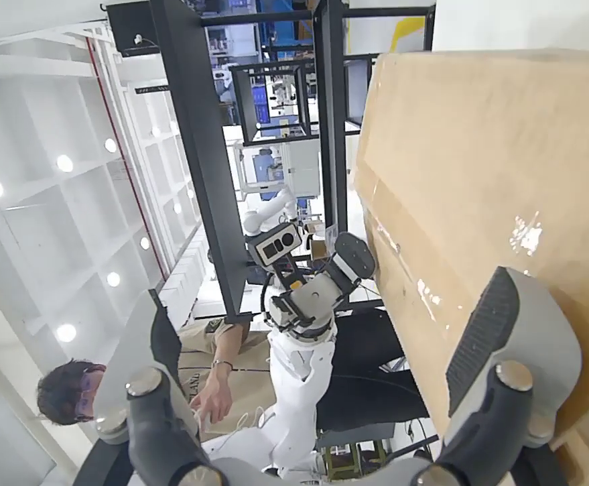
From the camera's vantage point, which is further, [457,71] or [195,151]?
[195,151]

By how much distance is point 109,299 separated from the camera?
4.98m

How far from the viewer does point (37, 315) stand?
3.98 m

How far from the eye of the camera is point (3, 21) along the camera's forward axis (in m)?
3.16

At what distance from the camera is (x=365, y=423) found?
3.013 feet

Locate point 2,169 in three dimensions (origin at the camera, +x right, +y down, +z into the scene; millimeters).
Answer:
(-3269, -815, 3840)

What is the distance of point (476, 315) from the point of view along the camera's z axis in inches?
3.35

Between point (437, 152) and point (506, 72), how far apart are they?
5.3 cm

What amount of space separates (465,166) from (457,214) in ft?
0.07

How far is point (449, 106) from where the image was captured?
14.4cm

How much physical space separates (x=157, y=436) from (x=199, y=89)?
85.0cm

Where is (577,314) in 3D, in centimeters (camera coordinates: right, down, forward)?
(7.5, 1.9, 7.6)

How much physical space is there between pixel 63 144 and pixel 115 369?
561.8cm

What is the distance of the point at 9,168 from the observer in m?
3.92

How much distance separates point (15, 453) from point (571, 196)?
5.00 m

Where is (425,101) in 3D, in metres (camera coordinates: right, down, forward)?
(0.070, -0.076, 0.170)

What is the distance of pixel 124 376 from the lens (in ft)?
0.28

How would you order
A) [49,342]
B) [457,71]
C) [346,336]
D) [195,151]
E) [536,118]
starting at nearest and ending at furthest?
1. [536,118]
2. [457,71]
3. [195,151]
4. [346,336]
5. [49,342]

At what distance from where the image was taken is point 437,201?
0.521 feet

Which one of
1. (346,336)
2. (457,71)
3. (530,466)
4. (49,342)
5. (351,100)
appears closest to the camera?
(530,466)

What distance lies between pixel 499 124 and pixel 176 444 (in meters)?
0.14

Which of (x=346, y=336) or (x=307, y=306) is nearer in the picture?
(x=307, y=306)

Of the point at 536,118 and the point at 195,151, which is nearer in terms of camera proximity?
the point at 536,118
